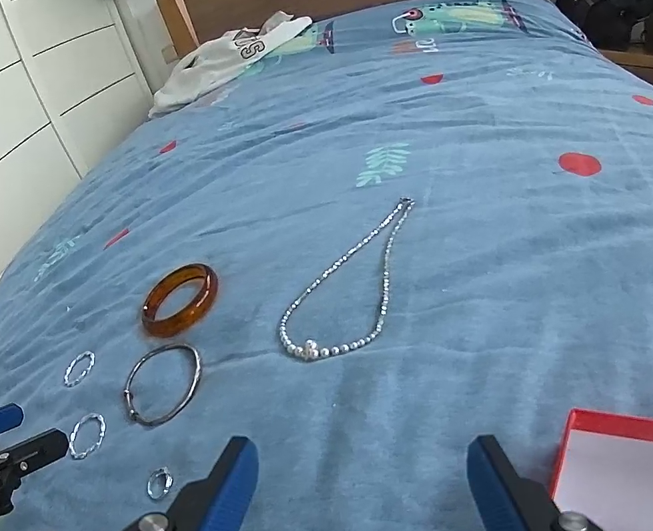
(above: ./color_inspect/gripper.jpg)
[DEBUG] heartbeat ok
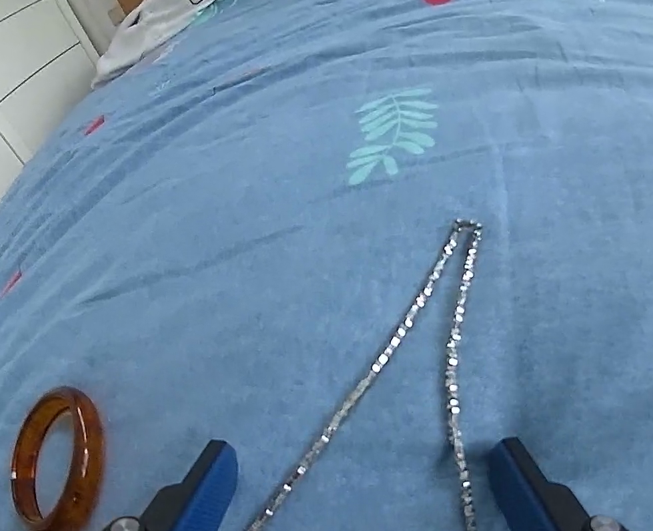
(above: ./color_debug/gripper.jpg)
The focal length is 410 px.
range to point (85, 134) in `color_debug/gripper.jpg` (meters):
0.563
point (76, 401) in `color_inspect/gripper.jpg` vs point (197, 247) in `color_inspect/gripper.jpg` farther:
point (197, 247) in `color_inspect/gripper.jpg`
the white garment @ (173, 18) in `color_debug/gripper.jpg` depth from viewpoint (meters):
0.922
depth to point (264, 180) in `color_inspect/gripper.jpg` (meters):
0.473
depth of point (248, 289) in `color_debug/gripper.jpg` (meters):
0.169
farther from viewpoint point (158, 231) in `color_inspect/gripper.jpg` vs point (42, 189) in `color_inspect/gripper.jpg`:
point (42, 189) in `color_inspect/gripper.jpg`
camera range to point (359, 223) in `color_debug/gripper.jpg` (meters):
0.174
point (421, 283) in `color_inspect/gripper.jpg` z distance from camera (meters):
0.263
